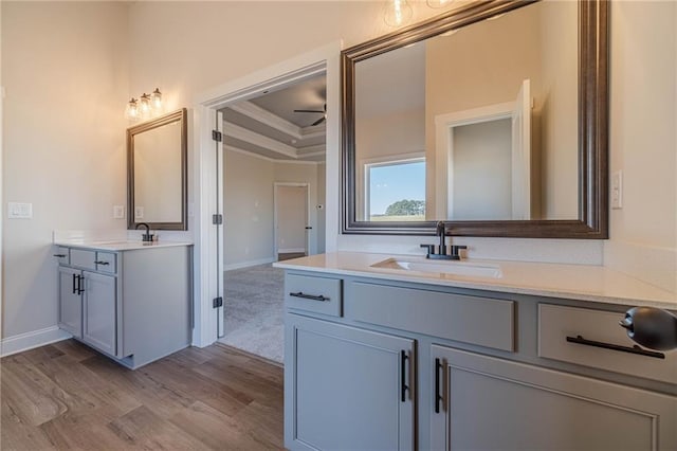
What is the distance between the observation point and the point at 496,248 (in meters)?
1.33

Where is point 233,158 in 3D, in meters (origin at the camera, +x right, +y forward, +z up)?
(-2.24, 6.08, 1.43)

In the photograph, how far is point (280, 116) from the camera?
205 inches

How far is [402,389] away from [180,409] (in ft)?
4.41

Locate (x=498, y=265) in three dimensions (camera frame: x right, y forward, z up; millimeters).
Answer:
(676, 1206, -167)

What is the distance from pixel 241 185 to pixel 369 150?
205 inches

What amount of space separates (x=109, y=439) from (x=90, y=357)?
3.91 feet

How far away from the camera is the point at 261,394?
5.71 ft

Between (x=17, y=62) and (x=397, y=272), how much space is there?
347cm

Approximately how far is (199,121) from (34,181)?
4.87 feet

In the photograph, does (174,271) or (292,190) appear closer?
(174,271)

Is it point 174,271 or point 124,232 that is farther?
point 124,232

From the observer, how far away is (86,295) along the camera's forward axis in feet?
7.28

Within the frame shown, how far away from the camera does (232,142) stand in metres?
5.69

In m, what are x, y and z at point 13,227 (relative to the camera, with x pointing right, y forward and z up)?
(-2.64, 2.32, -0.01)

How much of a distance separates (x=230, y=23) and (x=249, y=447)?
2.80 m

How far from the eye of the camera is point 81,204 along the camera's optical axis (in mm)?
2691

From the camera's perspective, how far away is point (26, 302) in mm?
2391

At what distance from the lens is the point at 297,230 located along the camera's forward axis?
8141mm

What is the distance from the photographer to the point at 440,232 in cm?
139

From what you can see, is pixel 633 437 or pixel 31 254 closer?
pixel 633 437

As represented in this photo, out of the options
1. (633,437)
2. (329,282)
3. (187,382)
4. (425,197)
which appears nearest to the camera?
(633,437)

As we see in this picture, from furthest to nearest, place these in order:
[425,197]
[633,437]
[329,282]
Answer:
[425,197] → [329,282] → [633,437]
